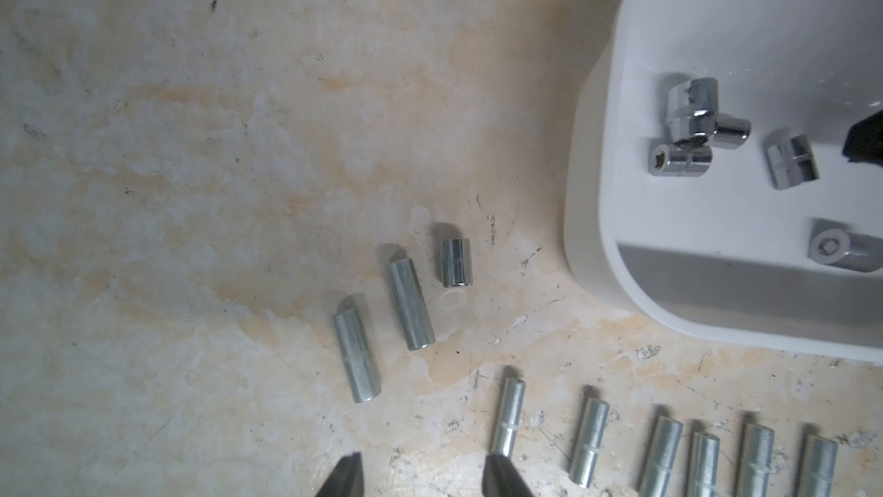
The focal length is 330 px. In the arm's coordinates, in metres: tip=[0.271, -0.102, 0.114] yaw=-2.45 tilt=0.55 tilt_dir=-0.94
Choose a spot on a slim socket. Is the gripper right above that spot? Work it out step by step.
Slim socket: at (597, 409)
Where the gripper would land: (426, 389)
Offset right in the picture ≈ 0.098 m
Offset up in the picture ≈ -0.010 m
Picture right, in the arm's axes = (cos(yaw), sin(yaw)) = (cos(-2.45), sin(-2.45)) = (-0.770, -0.638)
Picture up, in the arm's axes = (-sin(yaw), cos(yaw)) = (0.638, -0.770)
Move = offset right × picture right + offset up × picture up = 0.098 × (-0.770, -0.638) + (-0.010) × (0.638, -0.770) = (-0.082, -0.055) m
Goal = tip + move = (0.271, -0.102) + (-0.082, -0.055) = (0.189, -0.157) m
Length of the move = √((-0.082)² + (-0.055)²) = 0.099 m
Lined up (within 0.02 m)? 0.099 ≥ 0.02, so no
